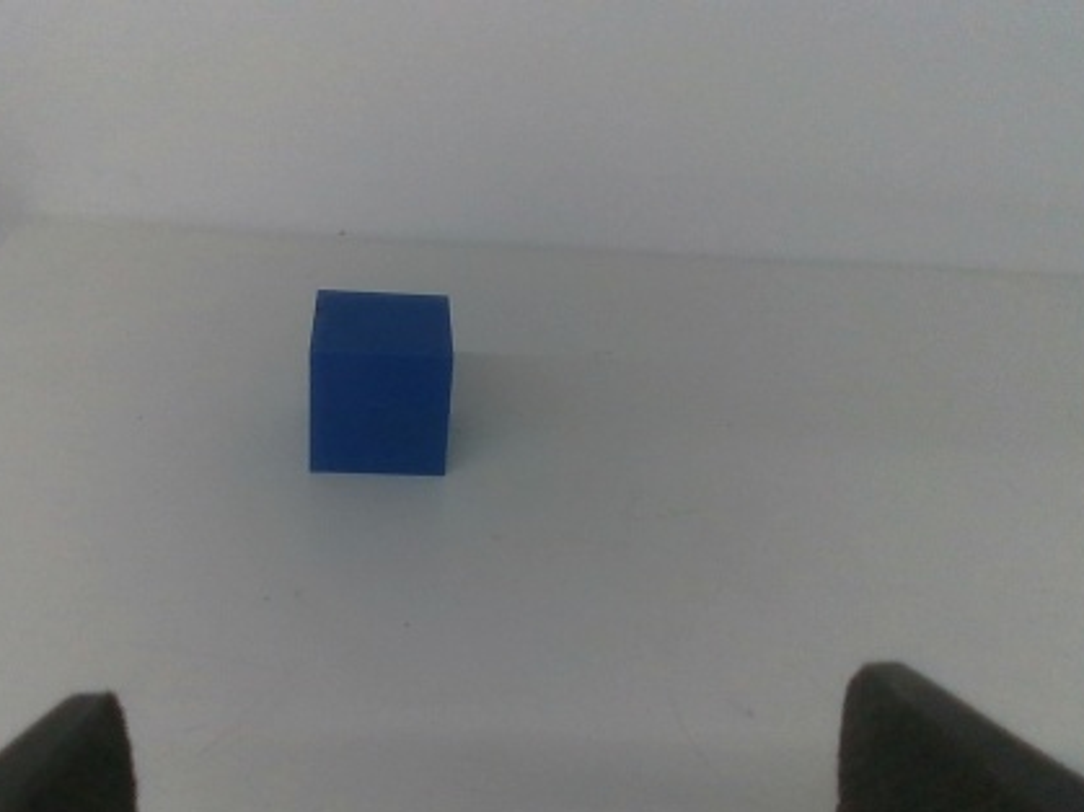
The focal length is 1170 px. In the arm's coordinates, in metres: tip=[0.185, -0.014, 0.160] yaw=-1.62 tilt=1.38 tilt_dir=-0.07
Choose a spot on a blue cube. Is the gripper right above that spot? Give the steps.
Blue cube: at (384, 345)
Going straight down, the gripper lands: below the image
Gap right in the image ≈ -0.021 m
Gap up in the image ≈ 0.289 m
Image right, in the arm's axes = (cos(yaw), sin(yaw)) = (cos(-1.62), sin(-1.62)) = (-0.049, -0.999)
Image up, in the arm's axes = (-sin(yaw), cos(yaw)) = (0.999, -0.049)
Move = gap right · image right + gap up · image up = -0.021 · (-0.049, -0.999) + 0.289 · (0.999, -0.049) = (0.290, 0.007) m
Target = tip + move = (0.185, -0.014) + (0.290, 0.007) = (0.475, -0.007) m
Length of the move = √(0.290² + 0.007²) = 0.290 m
Lined up (within 0.02 m)? 0.290 ≥ 0.02, so no
